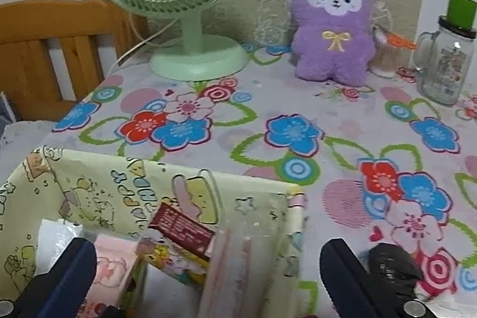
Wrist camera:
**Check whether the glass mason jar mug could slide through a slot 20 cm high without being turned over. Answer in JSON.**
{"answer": true}

